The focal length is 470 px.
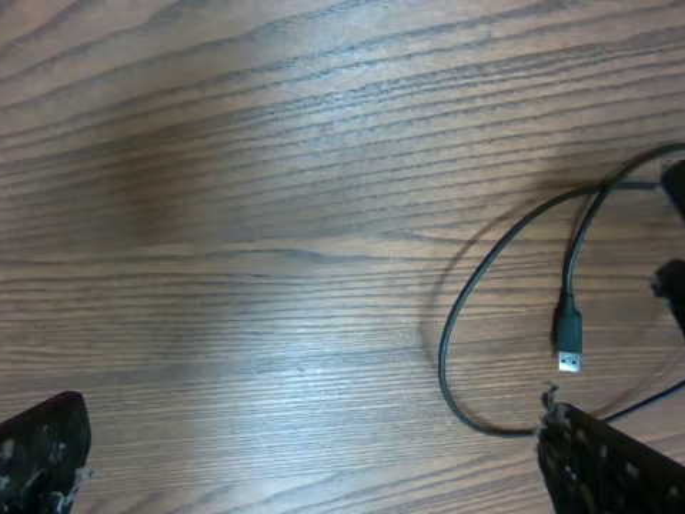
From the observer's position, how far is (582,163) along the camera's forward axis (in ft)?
0.878

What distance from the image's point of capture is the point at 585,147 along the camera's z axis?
265mm

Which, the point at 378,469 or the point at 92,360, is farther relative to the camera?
the point at 378,469

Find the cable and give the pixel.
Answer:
[450,321]

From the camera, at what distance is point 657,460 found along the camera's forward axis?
2.74 inches

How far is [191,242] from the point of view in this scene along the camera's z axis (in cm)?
24.5

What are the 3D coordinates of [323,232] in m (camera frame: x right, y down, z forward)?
(-0.011, -0.014, 0.255)

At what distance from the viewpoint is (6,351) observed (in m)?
0.246

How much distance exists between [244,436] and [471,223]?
190 millimetres

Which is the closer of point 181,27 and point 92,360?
point 181,27

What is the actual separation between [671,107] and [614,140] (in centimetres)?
3.6

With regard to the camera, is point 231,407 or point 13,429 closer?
point 13,429

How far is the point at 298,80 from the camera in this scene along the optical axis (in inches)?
9.01

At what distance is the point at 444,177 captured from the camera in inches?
10.11

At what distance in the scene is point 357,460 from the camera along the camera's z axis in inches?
12.17

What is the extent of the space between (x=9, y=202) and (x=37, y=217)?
0.58 inches

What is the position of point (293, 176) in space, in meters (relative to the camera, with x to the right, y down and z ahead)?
(-0.026, -0.042, 0.243)

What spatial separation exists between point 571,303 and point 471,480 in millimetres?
145
